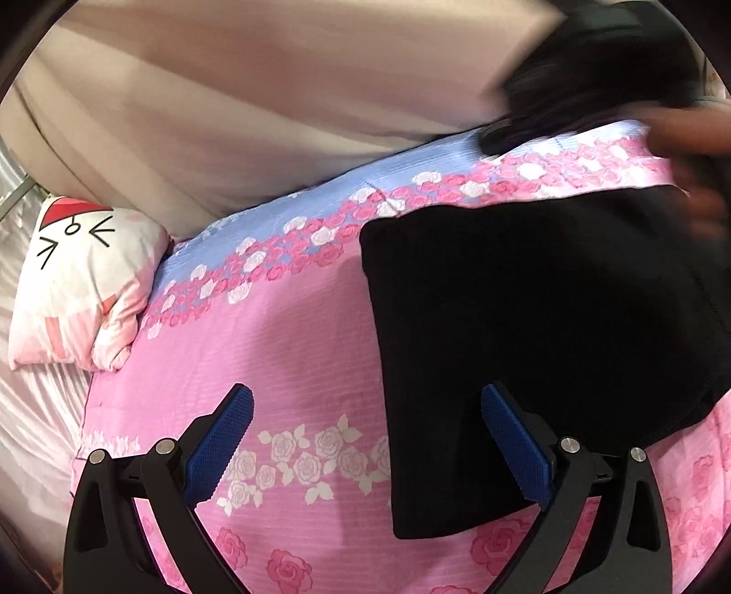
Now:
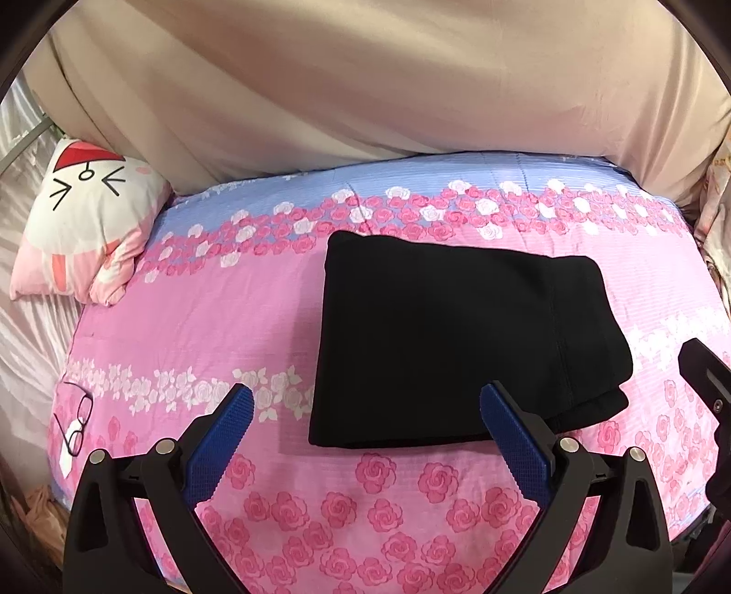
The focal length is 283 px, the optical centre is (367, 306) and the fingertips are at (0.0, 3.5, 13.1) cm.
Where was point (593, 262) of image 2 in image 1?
[677, 189]
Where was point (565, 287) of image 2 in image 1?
[672, 218]
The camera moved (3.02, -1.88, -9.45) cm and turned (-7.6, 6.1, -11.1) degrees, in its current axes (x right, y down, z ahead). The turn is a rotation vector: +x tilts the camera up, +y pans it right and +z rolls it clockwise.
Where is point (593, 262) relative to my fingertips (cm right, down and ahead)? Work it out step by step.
Match in image 1: (677, 189)
Lens distortion: too large to triangulate
Estimated depth ≈ 22.2 cm
Right of the camera ≈ 23.5 cm
Down from the camera ≈ -4.6 cm
From the fingertips = (right, down, depth) − fingertips = (23.5, -4.6, 22.2) − (0.0, 3.5, 13.1) = (23.5, -8.1, 9.1) cm
Between the fingers? no
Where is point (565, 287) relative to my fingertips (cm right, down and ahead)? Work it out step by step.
Match in image 1: (672, 218)
Lens distortion: too large to triangulate
Estimated depth ≈ 21.8 cm
Right of the camera ≈ 18.6 cm
Down from the camera ≈ -1.8 cm
From the fingertips = (right, down, depth) − fingertips = (18.6, -1.8, 21.8) − (0.0, 3.5, 13.1) = (18.6, -5.3, 8.7) cm
Between the fingers? no
